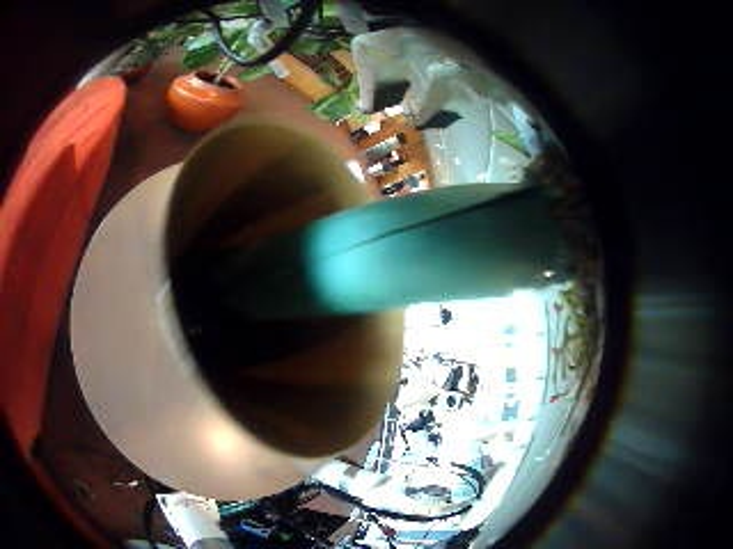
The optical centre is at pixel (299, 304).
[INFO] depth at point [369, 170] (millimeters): 4986
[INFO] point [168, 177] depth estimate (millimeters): 217
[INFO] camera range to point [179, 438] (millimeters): 188
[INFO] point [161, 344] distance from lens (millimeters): 205
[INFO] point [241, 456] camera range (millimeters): 249
